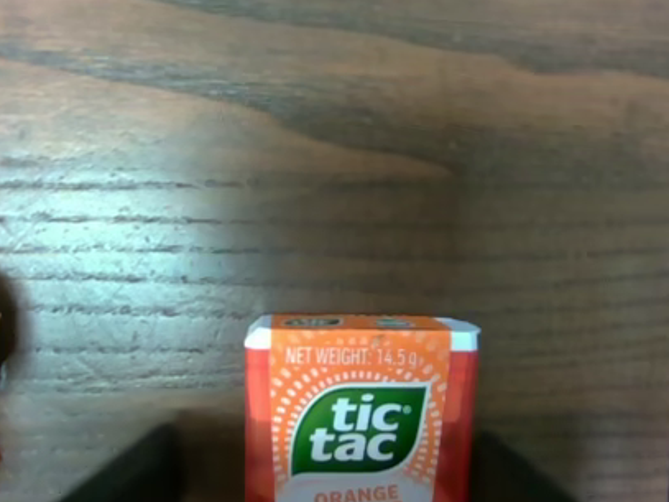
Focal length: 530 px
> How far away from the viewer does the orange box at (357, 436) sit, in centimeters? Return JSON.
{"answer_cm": 8.4}
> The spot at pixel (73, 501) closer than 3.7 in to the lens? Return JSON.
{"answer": true}
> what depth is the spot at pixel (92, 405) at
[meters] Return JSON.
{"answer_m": 0.095}
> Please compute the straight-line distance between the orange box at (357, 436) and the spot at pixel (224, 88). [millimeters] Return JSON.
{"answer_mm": 65}
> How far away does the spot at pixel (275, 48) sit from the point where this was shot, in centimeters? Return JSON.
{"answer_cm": 9.9}
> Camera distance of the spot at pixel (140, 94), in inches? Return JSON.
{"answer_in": 3.7}
